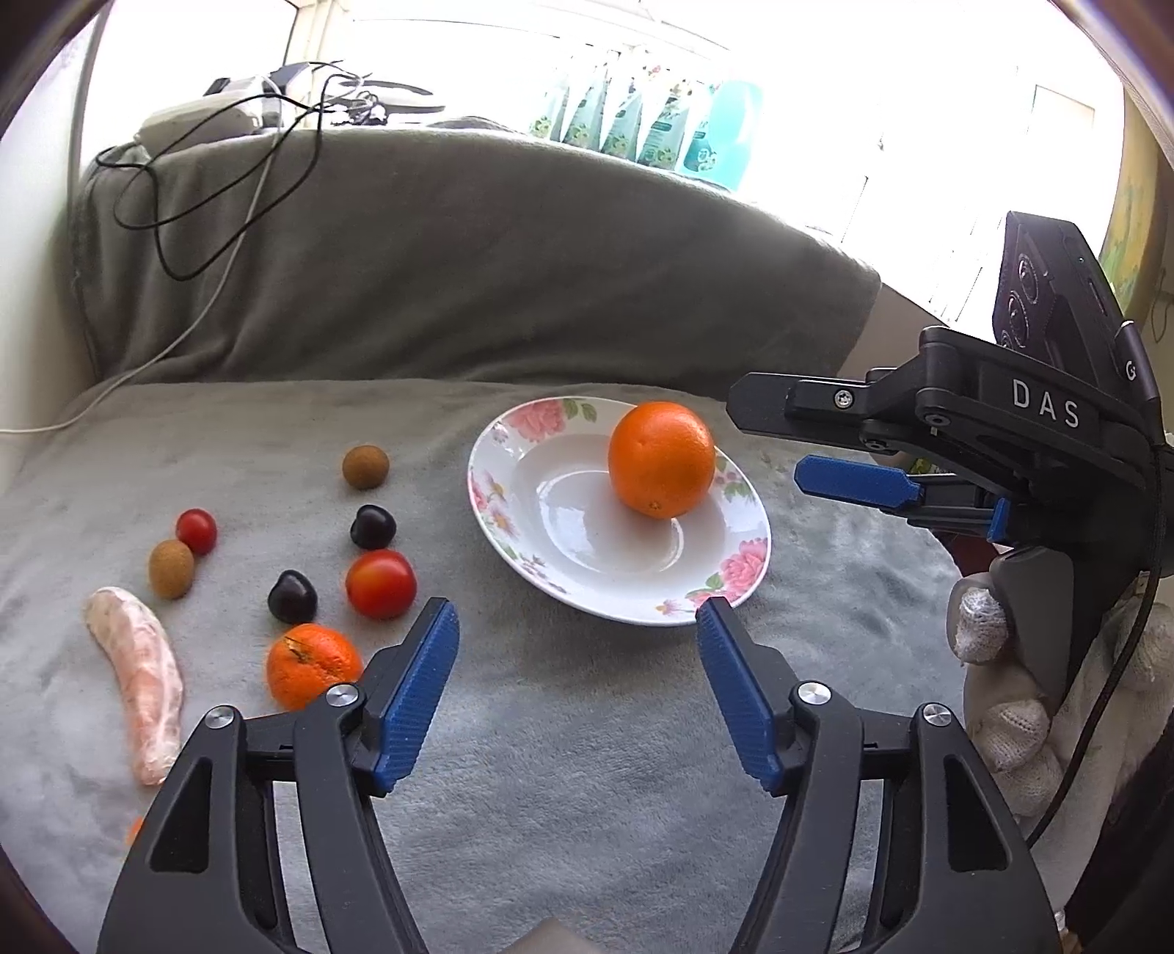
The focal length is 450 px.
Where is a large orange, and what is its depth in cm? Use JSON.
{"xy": [662, 461], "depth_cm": 24.2}
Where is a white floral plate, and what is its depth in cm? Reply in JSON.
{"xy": [580, 588], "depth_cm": 21.0}
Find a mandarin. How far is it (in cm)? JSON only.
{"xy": [312, 665], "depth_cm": 13.8}
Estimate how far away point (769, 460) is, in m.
0.37
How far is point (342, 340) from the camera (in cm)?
32.0
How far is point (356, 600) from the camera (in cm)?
17.9
